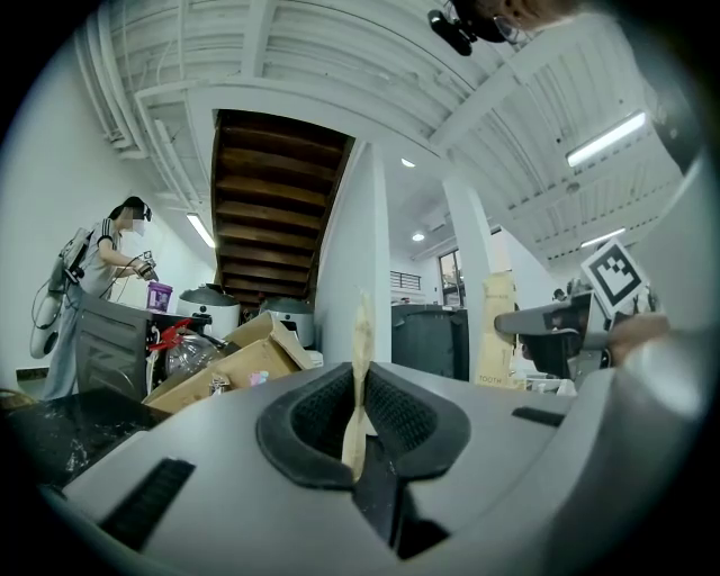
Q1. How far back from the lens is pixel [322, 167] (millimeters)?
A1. 1461 mm

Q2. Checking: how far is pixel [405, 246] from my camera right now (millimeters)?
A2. 6556 mm

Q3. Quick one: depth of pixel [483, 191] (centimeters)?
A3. 181.9 cm

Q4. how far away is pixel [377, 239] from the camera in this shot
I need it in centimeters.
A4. 96.6 cm

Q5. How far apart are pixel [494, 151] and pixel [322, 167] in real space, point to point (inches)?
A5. 74.7 in

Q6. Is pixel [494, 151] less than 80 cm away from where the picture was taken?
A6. No

